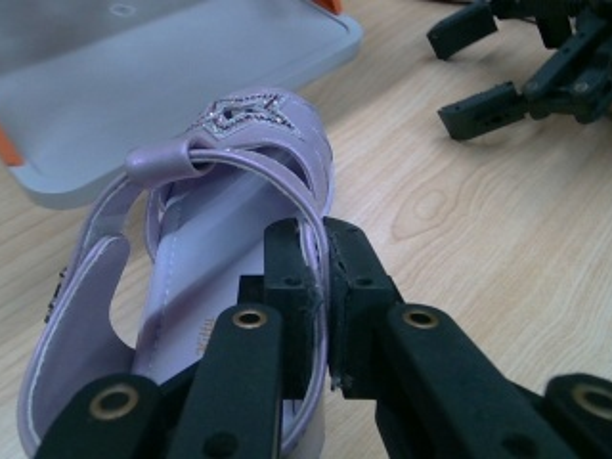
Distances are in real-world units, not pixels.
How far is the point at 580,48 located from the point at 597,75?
17 mm

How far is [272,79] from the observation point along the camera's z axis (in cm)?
25.1

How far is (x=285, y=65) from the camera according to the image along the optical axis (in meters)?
0.260

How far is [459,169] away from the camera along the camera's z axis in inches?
9.56

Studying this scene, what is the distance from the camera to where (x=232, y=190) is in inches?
6.01

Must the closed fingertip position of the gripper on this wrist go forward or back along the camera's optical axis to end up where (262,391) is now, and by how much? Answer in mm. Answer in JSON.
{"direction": "back", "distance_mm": 59}

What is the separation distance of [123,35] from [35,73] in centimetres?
6.1

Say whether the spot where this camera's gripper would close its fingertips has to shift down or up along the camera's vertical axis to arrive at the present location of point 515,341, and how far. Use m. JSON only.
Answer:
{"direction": "down", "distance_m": 0.041}

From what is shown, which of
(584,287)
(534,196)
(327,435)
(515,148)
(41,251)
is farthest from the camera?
(515,148)

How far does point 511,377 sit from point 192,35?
0.863 feet

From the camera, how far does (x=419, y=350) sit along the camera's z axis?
2.52 inches

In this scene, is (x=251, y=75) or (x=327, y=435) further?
(x=251, y=75)

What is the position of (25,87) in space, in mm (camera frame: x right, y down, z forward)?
(-157, -80, 218)

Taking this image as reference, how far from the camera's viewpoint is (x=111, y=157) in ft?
0.645

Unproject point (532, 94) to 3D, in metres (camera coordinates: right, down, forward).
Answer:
(0.113, -0.068, 0.219)

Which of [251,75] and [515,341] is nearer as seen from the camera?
[515,341]

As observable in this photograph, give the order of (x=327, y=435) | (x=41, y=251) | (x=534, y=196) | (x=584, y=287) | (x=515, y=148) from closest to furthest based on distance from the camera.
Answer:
(x=327, y=435) → (x=41, y=251) → (x=584, y=287) → (x=534, y=196) → (x=515, y=148)

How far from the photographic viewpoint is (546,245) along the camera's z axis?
220mm

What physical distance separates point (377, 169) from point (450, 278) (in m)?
0.071

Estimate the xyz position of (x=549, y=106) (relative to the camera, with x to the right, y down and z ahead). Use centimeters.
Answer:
(12.5, -6.4, 22.5)

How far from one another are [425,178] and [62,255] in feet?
0.615

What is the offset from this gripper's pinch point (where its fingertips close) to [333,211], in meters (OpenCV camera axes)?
(0.014, -0.017, 0.098)

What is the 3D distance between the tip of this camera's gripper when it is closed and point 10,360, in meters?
0.124

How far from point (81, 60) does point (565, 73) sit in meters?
0.266

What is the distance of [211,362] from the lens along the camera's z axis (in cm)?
5.9

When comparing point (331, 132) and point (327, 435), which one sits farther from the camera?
point (331, 132)

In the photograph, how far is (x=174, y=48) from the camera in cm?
25.6
